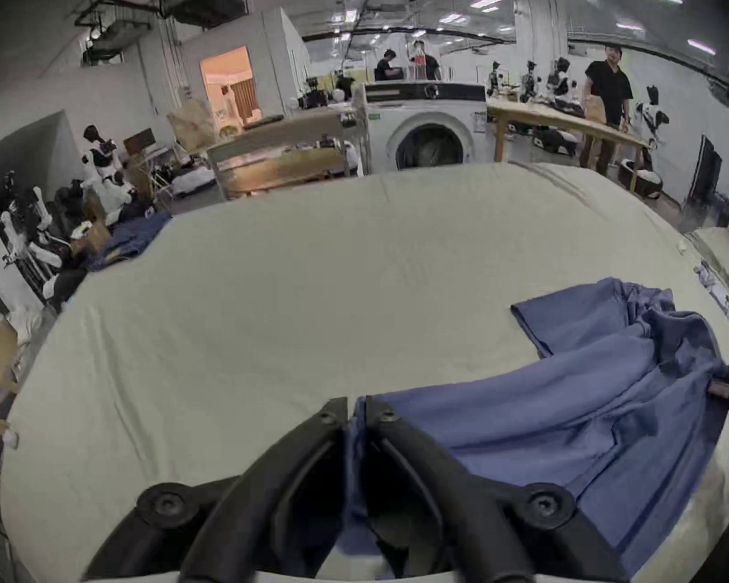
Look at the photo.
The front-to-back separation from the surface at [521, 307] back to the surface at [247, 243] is 194 mm.
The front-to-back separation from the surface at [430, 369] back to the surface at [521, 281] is 78 mm.
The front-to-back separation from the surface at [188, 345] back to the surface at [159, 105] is 2802 mm.
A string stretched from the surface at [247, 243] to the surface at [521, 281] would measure 506 mm.
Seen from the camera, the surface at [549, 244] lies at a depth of 396 mm.
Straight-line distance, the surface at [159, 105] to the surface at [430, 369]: 6288 mm.
